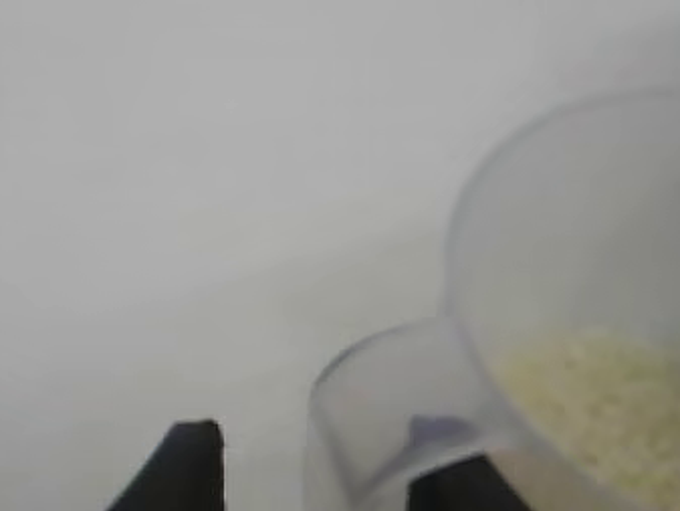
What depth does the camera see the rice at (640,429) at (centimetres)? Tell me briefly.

In this image, the depth of the rice at (640,429) is roughly 19.9 centimetres.

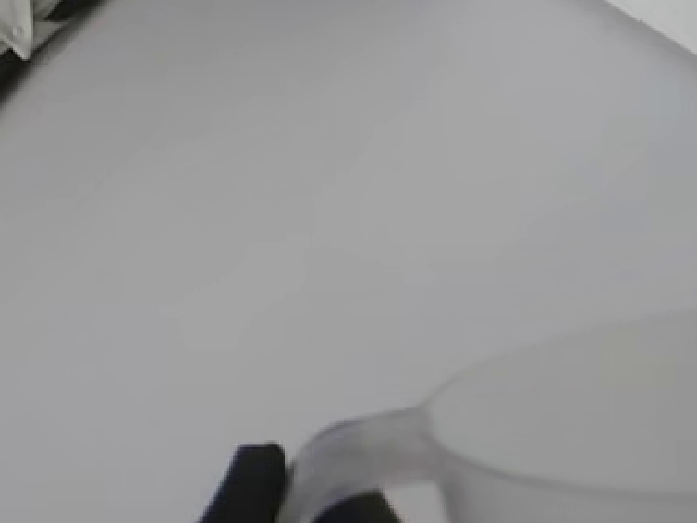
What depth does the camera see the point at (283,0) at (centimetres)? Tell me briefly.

In this image, the depth of the point at (283,0) is roughly 92.2 centimetres.

